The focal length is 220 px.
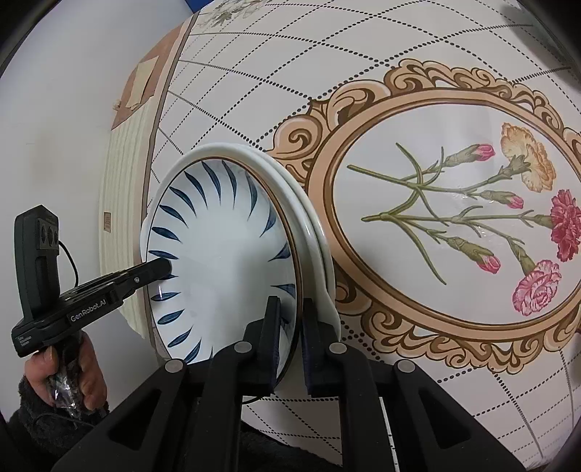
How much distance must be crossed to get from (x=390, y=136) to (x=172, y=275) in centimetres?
21.3

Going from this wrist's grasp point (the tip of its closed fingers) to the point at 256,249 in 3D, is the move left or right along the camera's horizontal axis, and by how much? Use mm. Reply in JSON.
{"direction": "left", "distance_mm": 23}

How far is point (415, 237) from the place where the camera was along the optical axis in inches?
4.47

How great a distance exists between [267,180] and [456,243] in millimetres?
112

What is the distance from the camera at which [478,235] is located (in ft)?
0.305

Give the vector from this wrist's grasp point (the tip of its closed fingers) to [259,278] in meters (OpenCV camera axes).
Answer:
(-0.021, -0.014, 0.027)

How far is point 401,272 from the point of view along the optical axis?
120 millimetres

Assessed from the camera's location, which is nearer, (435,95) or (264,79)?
(435,95)

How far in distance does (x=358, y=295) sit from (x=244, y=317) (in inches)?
3.47

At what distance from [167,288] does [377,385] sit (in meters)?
0.198

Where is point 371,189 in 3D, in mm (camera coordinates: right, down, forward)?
(49, -34, 124)

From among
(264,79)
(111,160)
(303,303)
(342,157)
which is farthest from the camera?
(111,160)

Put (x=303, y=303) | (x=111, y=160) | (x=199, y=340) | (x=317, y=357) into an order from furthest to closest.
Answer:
1. (x=111, y=160)
2. (x=199, y=340)
3. (x=303, y=303)
4. (x=317, y=357)

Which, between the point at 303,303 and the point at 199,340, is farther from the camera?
the point at 199,340

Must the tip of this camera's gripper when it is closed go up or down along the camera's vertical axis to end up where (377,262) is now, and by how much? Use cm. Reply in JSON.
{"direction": "up", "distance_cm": 2.8}

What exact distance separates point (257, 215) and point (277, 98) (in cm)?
9.8

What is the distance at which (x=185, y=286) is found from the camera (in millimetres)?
194

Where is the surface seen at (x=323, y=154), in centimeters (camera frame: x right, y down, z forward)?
(2.3, -6.1, 13.7)

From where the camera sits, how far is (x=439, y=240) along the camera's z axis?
106 millimetres

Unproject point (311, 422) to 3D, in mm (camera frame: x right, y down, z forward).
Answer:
(21, 165, 164)

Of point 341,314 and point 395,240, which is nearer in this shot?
point 395,240

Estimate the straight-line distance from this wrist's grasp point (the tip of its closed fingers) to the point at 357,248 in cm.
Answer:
5.4

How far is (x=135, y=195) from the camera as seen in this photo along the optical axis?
0.302m

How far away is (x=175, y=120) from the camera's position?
0.227 meters

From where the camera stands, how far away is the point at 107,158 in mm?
405

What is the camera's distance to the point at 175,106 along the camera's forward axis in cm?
22.8

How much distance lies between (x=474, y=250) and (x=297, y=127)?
14.0 centimetres
